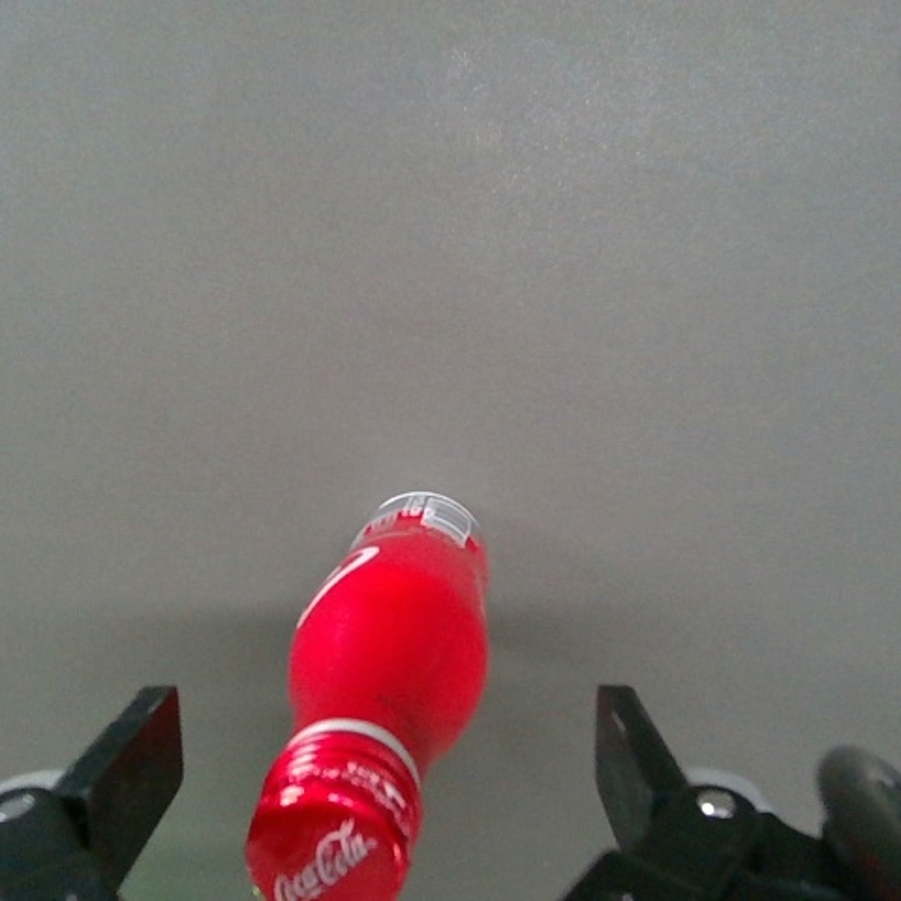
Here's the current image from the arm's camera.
gripper tip distance to the bottle near (378, 721): 0.028 meters
